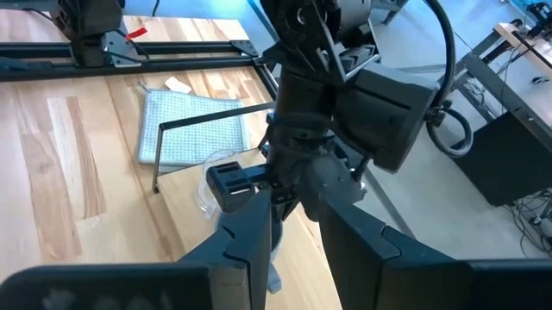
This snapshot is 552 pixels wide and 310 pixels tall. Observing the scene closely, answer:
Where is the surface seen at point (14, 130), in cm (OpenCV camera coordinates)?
(-41.5, -3.8, 44.2)

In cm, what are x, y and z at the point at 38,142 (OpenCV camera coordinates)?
(-38.0, -1.9, 44.5)

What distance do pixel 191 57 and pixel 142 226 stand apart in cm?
42.4

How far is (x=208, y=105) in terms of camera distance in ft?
2.006

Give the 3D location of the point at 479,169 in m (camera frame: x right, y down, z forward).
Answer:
(1.696, 0.123, 2.297)

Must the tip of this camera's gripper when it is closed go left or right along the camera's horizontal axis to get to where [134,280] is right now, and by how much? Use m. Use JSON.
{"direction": "left", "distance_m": 0.028}

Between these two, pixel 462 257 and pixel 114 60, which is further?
pixel 462 257

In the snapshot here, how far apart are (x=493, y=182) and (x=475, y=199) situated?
0.612 feet

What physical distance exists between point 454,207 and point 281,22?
2.408m

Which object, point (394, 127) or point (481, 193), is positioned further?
point (481, 193)

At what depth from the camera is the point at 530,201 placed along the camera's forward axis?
2.443 meters

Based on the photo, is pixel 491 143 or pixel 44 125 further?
pixel 491 143

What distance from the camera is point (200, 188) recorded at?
46.0 centimetres

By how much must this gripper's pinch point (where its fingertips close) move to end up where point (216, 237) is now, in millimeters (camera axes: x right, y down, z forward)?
(-25, 2, -41)

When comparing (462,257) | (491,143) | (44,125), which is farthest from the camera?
(491,143)

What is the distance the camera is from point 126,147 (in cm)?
49.7

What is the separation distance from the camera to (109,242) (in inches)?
16.11

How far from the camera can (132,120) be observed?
0.530m

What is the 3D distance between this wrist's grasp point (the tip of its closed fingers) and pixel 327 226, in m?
0.017

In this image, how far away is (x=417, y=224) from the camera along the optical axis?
188.2cm

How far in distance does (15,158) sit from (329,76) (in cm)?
48.7

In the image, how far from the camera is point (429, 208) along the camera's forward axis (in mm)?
2014

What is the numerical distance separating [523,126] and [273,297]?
2413 mm

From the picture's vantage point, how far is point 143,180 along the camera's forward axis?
1.566ft

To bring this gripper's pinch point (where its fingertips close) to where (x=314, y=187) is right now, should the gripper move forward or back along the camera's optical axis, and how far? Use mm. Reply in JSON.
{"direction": "forward", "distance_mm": 152}

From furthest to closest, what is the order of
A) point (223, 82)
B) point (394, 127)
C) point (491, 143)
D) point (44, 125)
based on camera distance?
point (491, 143)
point (223, 82)
point (44, 125)
point (394, 127)
